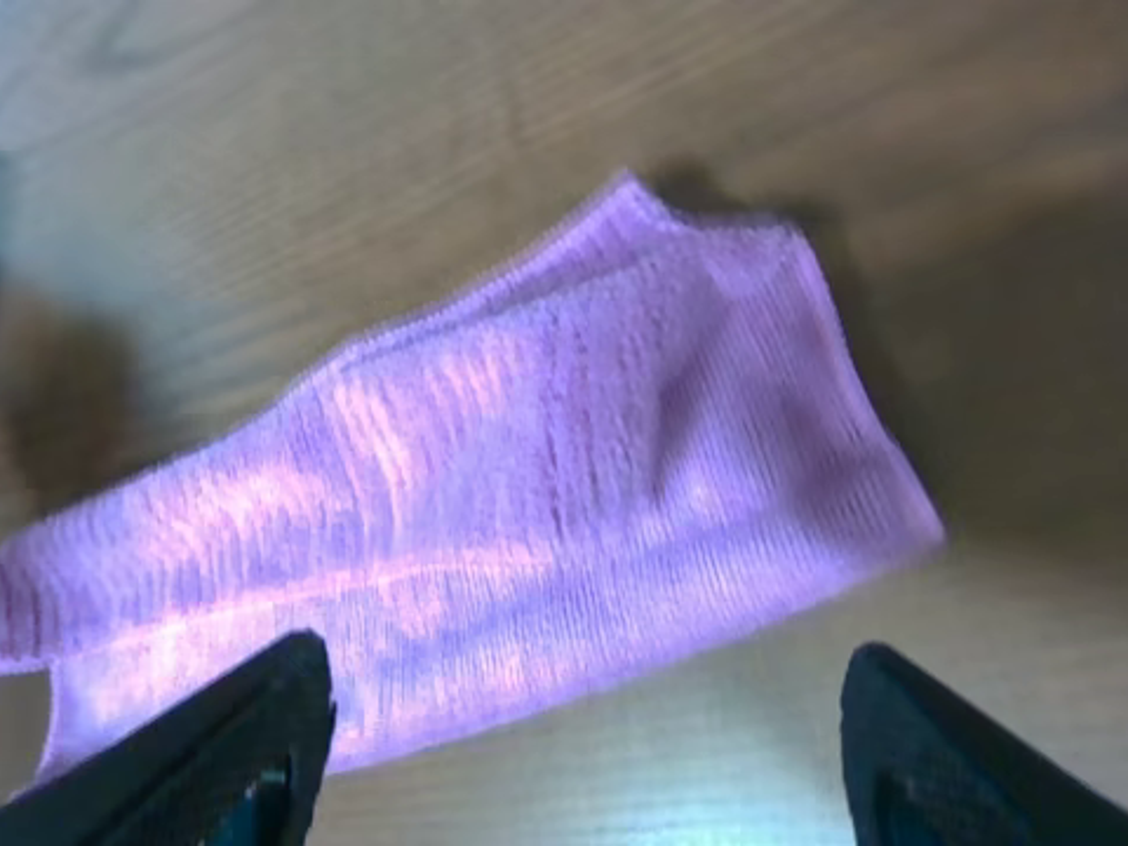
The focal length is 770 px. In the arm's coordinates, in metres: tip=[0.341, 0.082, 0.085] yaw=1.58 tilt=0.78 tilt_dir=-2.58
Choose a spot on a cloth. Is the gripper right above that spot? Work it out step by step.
Cloth: pixel (572, 478)
Going straight down, the gripper lands at: (770, 646)
Offset right in the picture ≈ -0.039 m
Offset up in the picture ≈ 0.037 m
Picture right, in the arm's axes = (cos(yaw), sin(yaw)) = (cos(1.58), sin(1.58)) = (-0.009, 1.000)
Picture up, in the arm's axes = (-sin(yaw), cos(yaw)) = (-1.000, -0.009)
Move = offset right · picture right + offset up · picture up = -0.039 · (-0.009, 1.000) + 0.037 · (-1.000, -0.009) = (-0.037, -0.039) m
Goal = tip + move = (0.341, 0.082) + (-0.037, -0.039) = (0.304, 0.043) m
Length of the move = √((-0.037)² + (-0.039)²) = 0.054 m
Lined up (within 0.02 m)? 0.054 ≥ 0.02, so no
